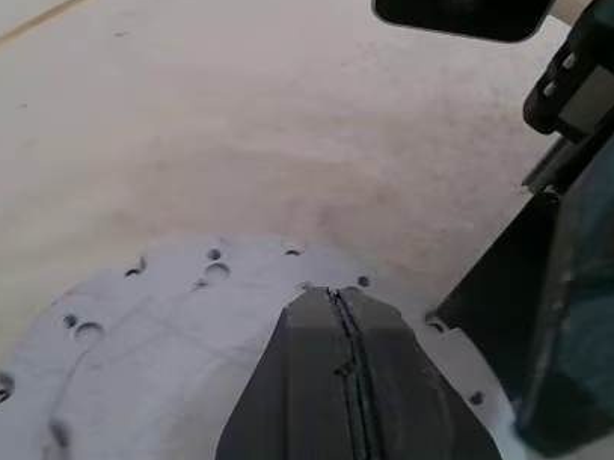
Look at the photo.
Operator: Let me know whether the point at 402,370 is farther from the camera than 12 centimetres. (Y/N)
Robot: N.
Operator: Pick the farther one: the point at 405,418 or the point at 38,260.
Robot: The point at 38,260.
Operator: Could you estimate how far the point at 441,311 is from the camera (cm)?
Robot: 9.2 centimetres.
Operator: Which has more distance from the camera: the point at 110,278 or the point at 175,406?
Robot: The point at 110,278.
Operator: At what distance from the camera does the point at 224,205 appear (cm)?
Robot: 15.8 centimetres.
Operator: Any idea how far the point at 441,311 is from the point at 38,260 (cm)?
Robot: 9.6 centimetres.
